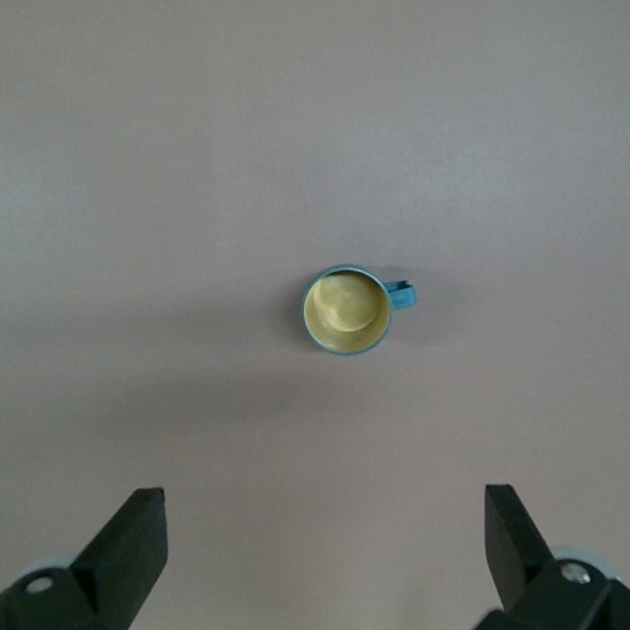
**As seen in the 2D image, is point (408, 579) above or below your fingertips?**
below

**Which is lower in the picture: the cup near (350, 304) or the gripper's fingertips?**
the gripper's fingertips

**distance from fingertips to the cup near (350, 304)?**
16 in

